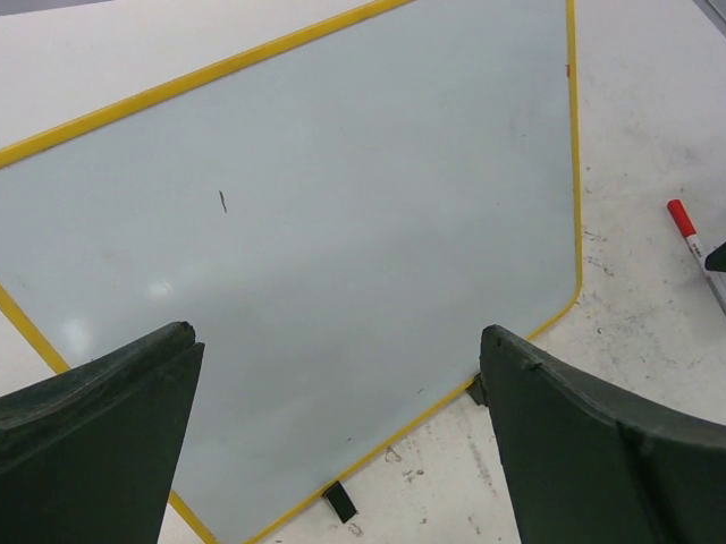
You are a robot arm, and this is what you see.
What distance separates the point at column 30, row 473 from the camera?
Options: 7 cm | 14 cm | 2 cm | 4 cm
=> 7 cm
Any idea how far the point at column 467, row 254 is from the point at column 30, row 473?
Options: 29 cm | 50 cm
=> 29 cm
Given the point at column 725, row 249 and the point at column 251, row 501, return the one farther from the camera.
Options: the point at column 251, row 501 | the point at column 725, row 249
=> the point at column 725, row 249
Estimate how far from the lens the point at column 196, row 61 is.
Options: 30 cm | 92 cm | 52 cm | 163 cm
=> 52 cm
Which of the two, the point at column 467, row 254 or the point at column 484, row 351, is further from the camera?
Options: the point at column 467, row 254 | the point at column 484, row 351
=> the point at column 467, row 254
Kindly provide the distance between the point at column 51, row 180 and the point at column 251, row 501.
Options: 38 cm | 22 cm
=> 22 cm
